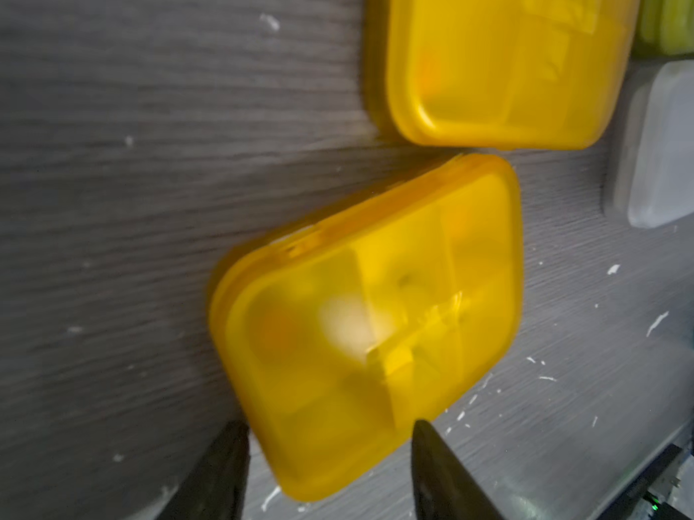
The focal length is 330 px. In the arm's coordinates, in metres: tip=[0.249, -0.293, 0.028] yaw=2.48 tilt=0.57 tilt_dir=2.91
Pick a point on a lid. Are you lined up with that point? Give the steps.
Lid: at (364, 315)
Going straight down, the gripper lands at: (302, 416)
Offset right in the image ≈ 0.006 m
Offset up in the image ≈ 0.040 m
Image right, in the arm's axes = (cos(yaw), sin(yaw)) = (cos(2.48), sin(2.48)) = (-0.789, 0.614)
Image up, in the arm's axes = (-sin(yaw), cos(yaw)) = (-0.614, -0.789)
Move = offset right × image right + offset up × image up = 0.006 × (-0.789, 0.614) + 0.040 × (-0.614, -0.789) = (-0.029, -0.028) m
New position = tip + move = (0.249, -0.293) + (-0.029, -0.028) = (0.220, -0.321) m
Distance to move = √((-0.029)² + (-0.028)²) = 0.040 m
Lined up (within 0.02 m)? 0.040 ≥ 0.02, so no
